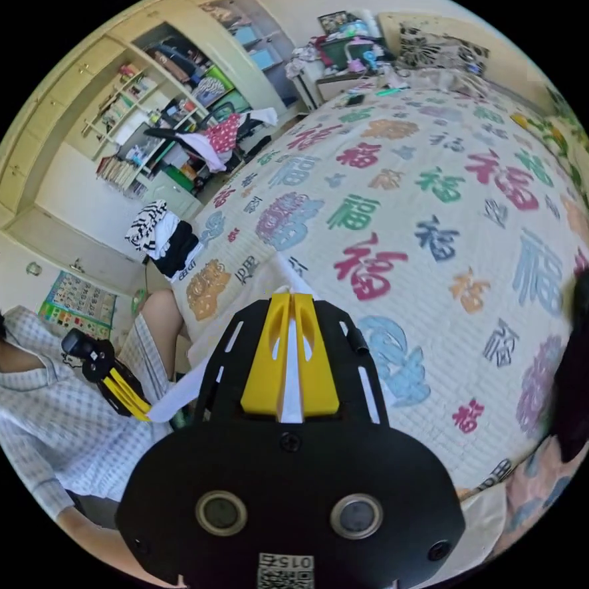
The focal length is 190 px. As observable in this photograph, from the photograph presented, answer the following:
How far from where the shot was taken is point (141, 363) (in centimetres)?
41.0

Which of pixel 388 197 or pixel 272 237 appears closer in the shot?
pixel 388 197

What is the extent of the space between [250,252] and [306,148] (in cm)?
44.5

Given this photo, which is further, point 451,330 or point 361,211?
point 361,211

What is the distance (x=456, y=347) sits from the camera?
0.20 meters

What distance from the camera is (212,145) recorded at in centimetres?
85.1

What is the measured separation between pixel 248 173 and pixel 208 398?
0.83 metres

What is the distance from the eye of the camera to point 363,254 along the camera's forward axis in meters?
0.31

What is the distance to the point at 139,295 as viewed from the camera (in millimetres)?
1660

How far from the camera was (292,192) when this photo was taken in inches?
18.70

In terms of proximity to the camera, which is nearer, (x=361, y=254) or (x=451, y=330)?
(x=451, y=330)

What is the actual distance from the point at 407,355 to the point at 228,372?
0.25m

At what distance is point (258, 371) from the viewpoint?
7.0 cm

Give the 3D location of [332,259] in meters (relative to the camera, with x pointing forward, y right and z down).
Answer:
(0.341, 0.070, -0.065)

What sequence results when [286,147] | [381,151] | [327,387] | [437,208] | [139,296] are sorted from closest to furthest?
1. [327,387]
2. [437,208]
3. [381,151]
4. [286,147]
5. [139,296]

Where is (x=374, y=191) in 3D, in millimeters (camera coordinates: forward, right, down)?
(350, 173, -223)

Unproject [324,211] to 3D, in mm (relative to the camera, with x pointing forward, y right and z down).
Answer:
(393, 68, -185)

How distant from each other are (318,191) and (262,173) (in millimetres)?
311

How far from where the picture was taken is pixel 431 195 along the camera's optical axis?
281 mm

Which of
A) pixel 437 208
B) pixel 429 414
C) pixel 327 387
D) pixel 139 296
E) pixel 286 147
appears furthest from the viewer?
pixel 139 296

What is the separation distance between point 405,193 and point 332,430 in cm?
42.1

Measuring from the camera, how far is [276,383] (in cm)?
6.6

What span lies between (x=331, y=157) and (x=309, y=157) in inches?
3.32
